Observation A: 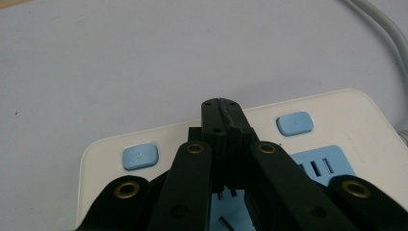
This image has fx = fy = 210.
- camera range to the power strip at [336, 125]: 4.4 inches
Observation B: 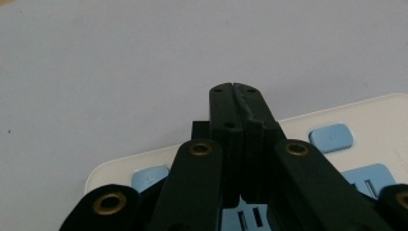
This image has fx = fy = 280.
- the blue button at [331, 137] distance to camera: 4.8 inches
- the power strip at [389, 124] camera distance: 4.9 inches
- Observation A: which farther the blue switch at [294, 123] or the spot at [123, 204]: The blue switch at [294, 123]
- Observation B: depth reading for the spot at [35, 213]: 6.3 inches
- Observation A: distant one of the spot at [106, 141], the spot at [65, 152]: The spot at [65, 152]
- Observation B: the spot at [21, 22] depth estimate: 9.7 inches
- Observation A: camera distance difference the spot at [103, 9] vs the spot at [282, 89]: 2.2 inches
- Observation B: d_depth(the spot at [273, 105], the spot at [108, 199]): 4.3 inches
